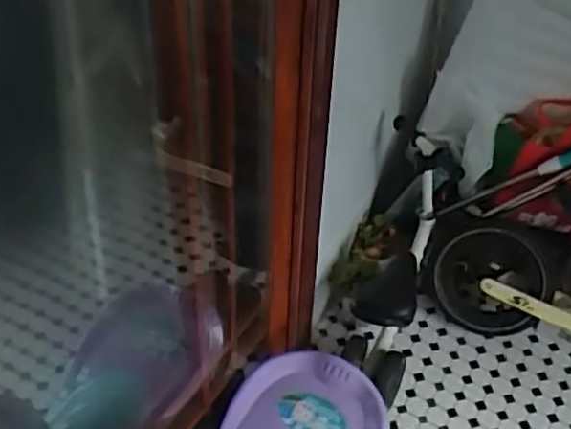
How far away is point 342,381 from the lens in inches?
55.96

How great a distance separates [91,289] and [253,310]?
1.719 ft

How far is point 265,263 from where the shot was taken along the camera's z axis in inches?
74.69

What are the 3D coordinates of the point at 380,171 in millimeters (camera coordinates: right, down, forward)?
(242, -109, 1877)

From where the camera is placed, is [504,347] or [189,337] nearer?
[189,337]

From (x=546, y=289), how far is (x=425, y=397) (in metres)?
0.368

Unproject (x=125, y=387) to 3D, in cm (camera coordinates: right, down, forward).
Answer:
(-32.4, 35.1, 151.4)

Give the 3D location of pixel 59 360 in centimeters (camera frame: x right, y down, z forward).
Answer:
(-53.8, 34.8, 178.4)

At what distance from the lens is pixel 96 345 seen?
5.572ft

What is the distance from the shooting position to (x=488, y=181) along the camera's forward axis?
173.2 centimetres

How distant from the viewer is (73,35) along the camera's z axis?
151.4cm

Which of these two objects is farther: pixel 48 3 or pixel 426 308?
pixel 426 308

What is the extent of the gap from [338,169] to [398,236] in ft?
0.837

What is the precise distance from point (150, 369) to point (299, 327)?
379mm

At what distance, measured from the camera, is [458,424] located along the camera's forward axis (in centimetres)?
162.8

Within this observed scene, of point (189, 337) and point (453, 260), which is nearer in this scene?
point (189, 337)

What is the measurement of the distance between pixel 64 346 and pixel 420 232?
2.946ft

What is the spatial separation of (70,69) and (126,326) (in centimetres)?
56.7

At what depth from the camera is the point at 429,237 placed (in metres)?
1.785

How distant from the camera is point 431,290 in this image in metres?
1.851

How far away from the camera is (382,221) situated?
5.980ft
